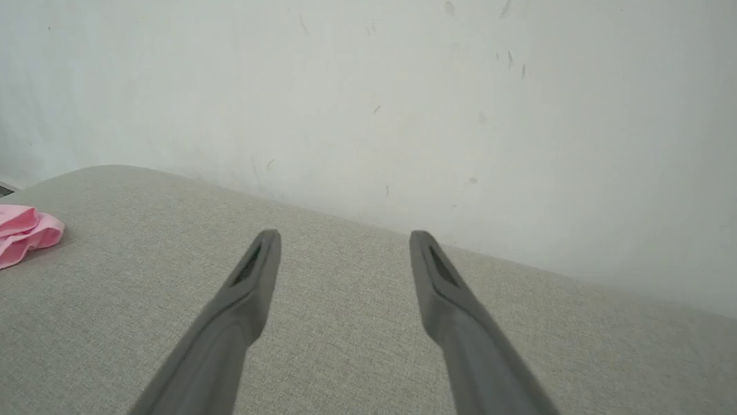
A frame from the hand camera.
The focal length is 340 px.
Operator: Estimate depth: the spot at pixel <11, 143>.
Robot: In this image, the depth of the spot at pixel <11, 143> is roughly 99.9 cm.
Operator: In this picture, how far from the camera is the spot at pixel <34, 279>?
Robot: The camera is separated from the spot at pixel <34, 279> by 29.4 cm.
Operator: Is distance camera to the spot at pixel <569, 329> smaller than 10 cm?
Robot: No
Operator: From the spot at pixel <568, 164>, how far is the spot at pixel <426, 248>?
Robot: The vector from the spot at pixel <568, 164> to the spot at pixel <426, 248> has a length of 41.6 cm.
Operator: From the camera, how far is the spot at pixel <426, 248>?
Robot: Relative to the camera, the spot at pixel <426, 248> sits at a depth of 9.9 cm.
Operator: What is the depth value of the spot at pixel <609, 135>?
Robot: In this image, the depth of the spot at pixel <609, 135> is roughly 40.5 cm.
